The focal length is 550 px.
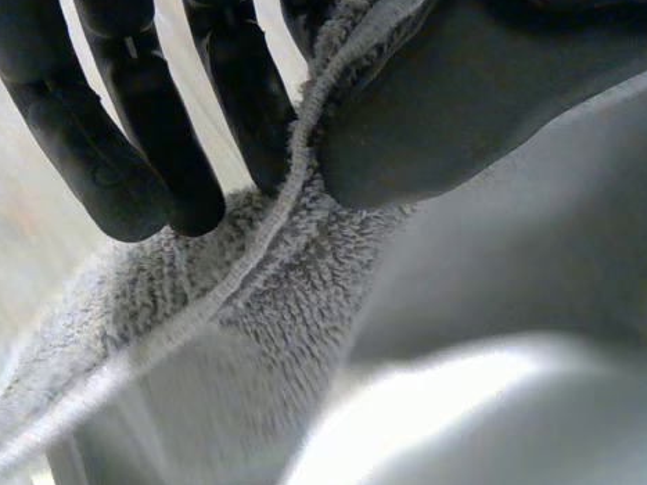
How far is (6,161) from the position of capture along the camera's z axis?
0.567 metres

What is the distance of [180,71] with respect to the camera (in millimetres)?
622

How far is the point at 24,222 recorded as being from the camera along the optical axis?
573 mm

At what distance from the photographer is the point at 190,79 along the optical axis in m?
0.625

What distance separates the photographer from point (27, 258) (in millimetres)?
574

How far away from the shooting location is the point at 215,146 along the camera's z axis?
0.633 m
